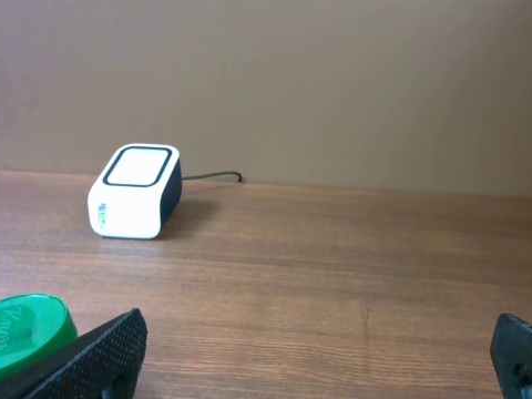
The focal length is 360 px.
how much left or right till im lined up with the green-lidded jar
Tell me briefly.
18.0 cm to the left, approximately.
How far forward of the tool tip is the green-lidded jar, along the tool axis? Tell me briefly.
The green-lidded jar is 8.9 cm ahead.
